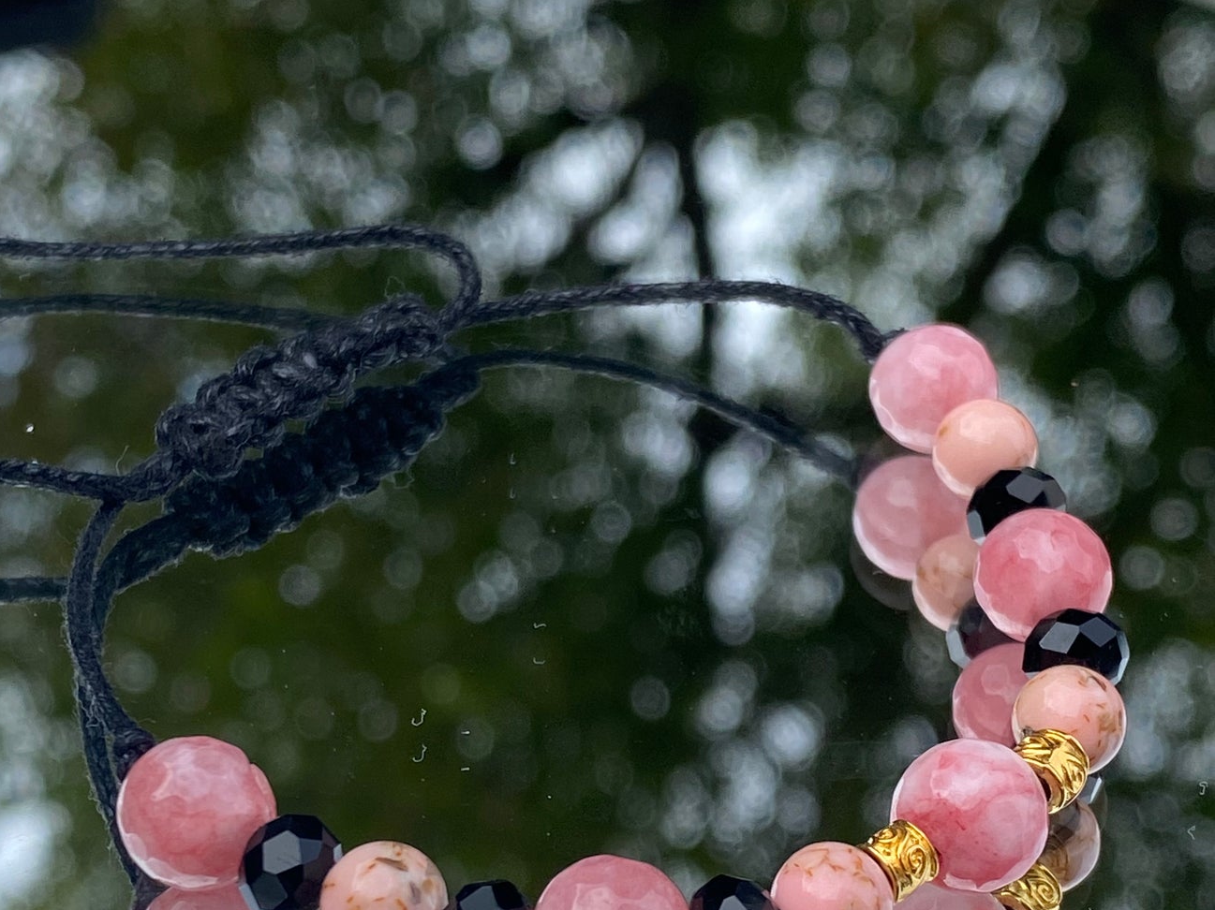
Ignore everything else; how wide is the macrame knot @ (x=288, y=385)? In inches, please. The true width of the macrame knot @ (x=288, y=385) is 0.2 in.
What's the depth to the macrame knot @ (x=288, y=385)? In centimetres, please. The macrame knot @ (x=288, y=385) lies at roughly 18.1 cm from the camera.
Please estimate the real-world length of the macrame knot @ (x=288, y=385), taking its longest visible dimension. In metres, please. The actual length of the macrame knot @ (x=288, y=385) is close to 0.023 m.
